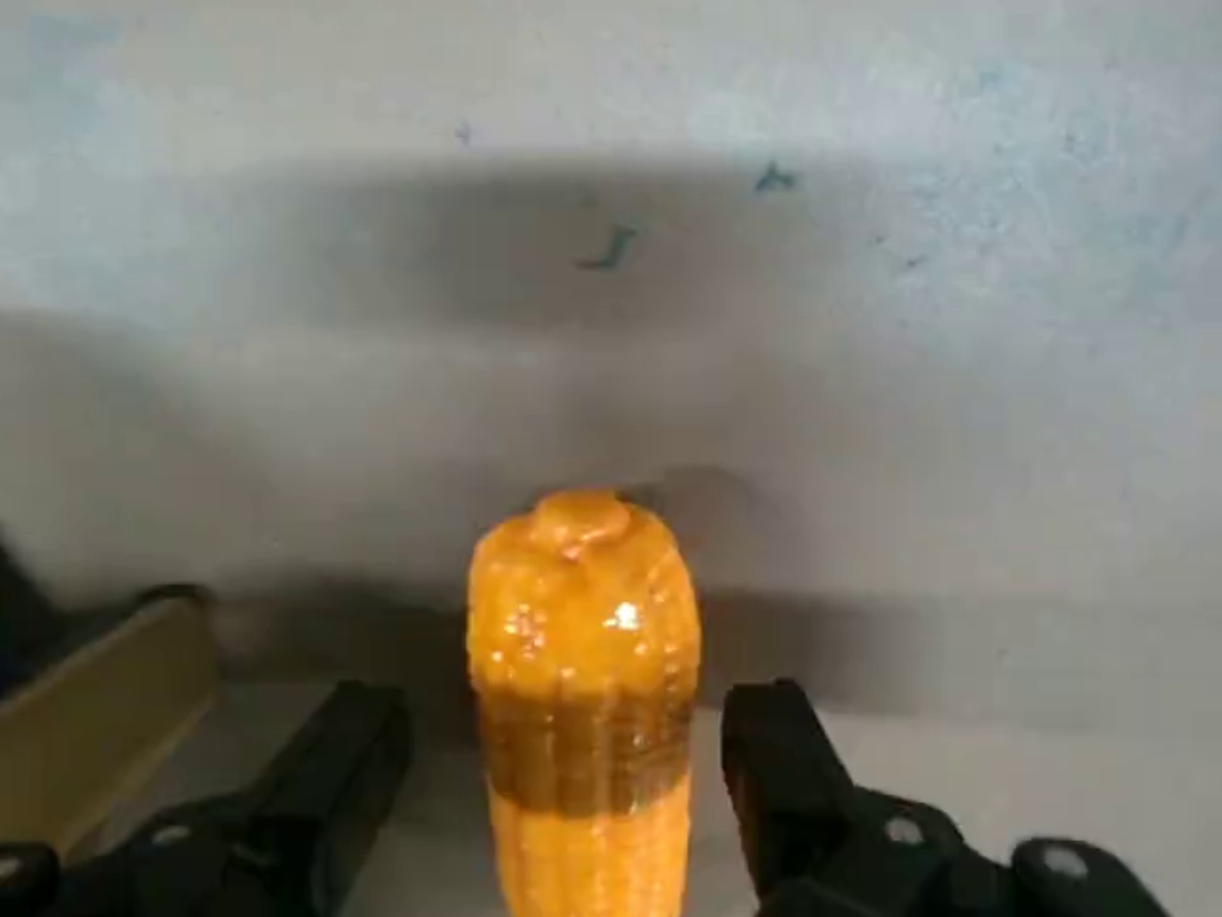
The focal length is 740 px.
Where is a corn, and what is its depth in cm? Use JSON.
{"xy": [583, 688], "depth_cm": 12.9}
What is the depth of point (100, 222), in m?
0.161
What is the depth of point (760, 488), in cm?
16.0
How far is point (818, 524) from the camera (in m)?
0.161
